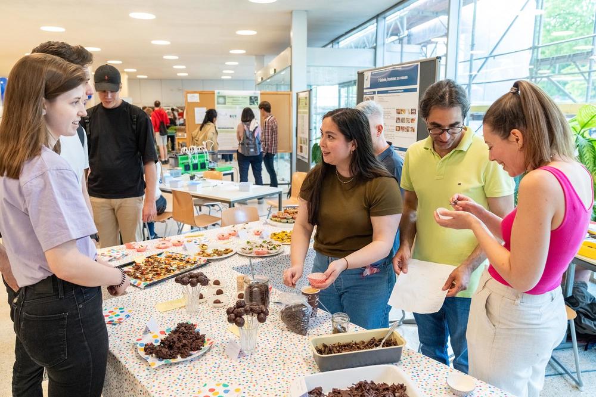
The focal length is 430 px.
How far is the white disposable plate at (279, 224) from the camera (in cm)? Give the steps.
Endpoints: (266, 221), (293, 226)
Physical size: about 19.7 cm
Size in pixels = sqrt((293 - 266)^2 + (226 - 221)^2) = 27 px
Depth = focal length * physical size / size in pixels = 430 * 19.7 / 27 = 313.7 cm
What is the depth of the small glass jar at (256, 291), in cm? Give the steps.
Endpoints: (257, 275), (257, 305)
Physical size: about 11.1 cm
Size in pixels = 305 - 275 = 30 px
Depth = focal length * physical size / size in pixels = 430 * 11.1 / 30 = 159.1 cm
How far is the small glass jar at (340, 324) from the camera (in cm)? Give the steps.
Endpoints: (340, 312), (340, 333)
Physical size: about 6.8 cm
Size in pixels = 333 - 312 = 21 px
Depth = focal length * physical size / size in pixels = 430 * 6.8 / 21 = 139.2 cm
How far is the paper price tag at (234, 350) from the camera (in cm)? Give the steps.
Endpoints: (233, 340), (233, 359)
Physical size: about 6.2 cm
Size in pixels = 359 - 340 = 19 px
Depth = focal length * physical size / size in pixels = 430 * 6.2 / 19 = 140.3 cm
